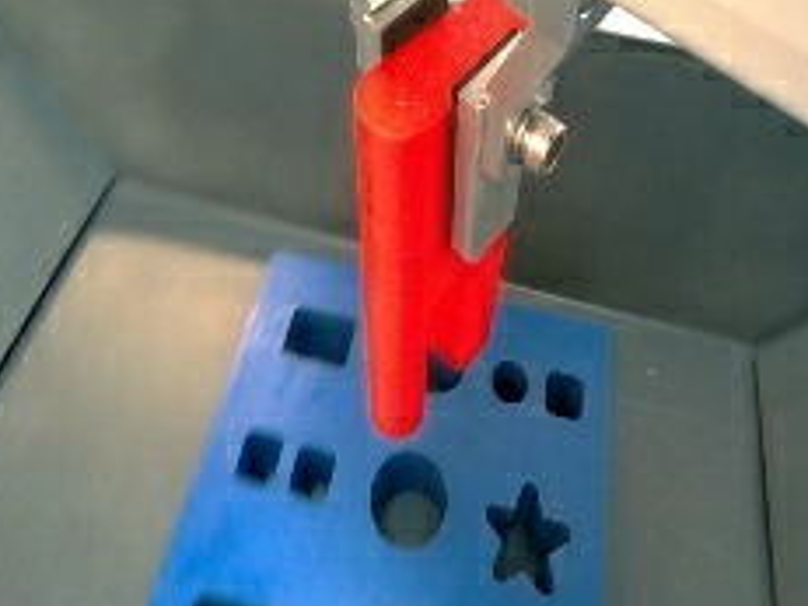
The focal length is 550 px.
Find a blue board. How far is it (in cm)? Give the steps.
Pixel: (327, 583)
Edges: (186, 503), (602, 514)
Size in the image = √((602 − 186)² + (514 − 503)²) = 416 px
Physical size ≈ 23.0 cm
Depth = focal length × physical size ÷ size in the image = 550 × 23.0 ÷ 416 = 30.4 cm
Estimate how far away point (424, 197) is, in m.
0.122
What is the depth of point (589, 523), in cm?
29.5
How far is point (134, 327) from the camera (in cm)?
41.3
